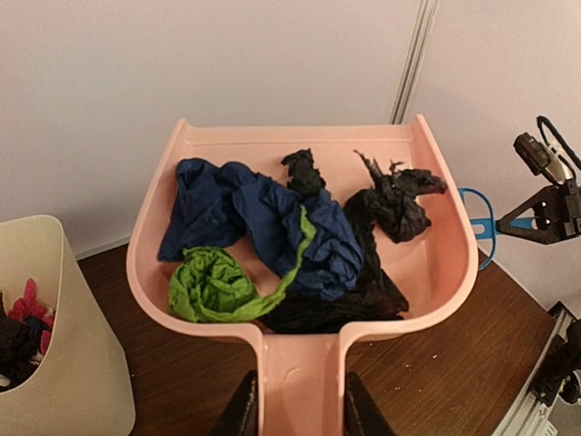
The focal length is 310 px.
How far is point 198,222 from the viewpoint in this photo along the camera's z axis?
0.426 ft

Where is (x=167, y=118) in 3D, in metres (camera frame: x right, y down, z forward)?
(-0.246, -0.205, 0.516)

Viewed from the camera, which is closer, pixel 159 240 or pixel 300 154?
pixel 159 240

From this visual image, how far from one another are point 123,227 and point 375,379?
1.906ft

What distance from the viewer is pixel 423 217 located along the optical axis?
0.131 meters

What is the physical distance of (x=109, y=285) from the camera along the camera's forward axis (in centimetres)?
50.3

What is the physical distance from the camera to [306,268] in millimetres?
116

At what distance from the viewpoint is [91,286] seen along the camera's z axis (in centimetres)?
49.3

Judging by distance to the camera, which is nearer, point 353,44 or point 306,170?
point 306,170

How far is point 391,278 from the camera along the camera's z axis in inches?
5.13

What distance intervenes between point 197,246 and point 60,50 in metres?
0.476

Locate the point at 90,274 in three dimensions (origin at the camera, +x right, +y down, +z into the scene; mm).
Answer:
(-417, 95, 512)

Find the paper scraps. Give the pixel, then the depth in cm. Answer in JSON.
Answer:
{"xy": [272, 238], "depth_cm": 12.4}

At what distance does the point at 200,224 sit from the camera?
0.130m

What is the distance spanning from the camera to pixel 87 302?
272 millimetres

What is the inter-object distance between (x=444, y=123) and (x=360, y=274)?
81.2 centimetres

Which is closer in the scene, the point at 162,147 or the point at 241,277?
the point at 241,277

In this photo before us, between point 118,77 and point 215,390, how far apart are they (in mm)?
527
